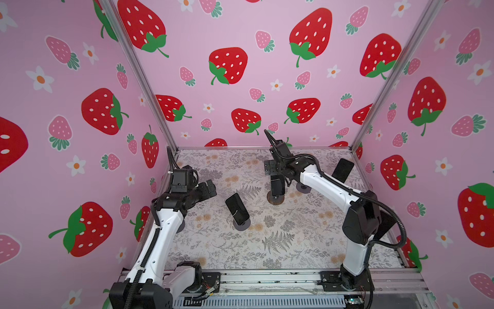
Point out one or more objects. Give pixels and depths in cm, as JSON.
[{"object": "grey stand", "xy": [242, 227], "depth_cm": 89.9}]
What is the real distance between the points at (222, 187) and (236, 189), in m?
0.079
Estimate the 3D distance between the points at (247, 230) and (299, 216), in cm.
26.6
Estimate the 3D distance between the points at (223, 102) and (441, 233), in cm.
109.3
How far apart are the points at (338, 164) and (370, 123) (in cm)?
37.1
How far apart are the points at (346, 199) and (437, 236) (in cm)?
50.1
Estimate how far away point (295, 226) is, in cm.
90.5
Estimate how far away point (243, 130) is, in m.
1.161
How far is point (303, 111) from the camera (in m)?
1.066
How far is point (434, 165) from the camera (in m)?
0.698
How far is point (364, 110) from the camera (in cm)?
106.4
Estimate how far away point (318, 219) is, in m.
0.931
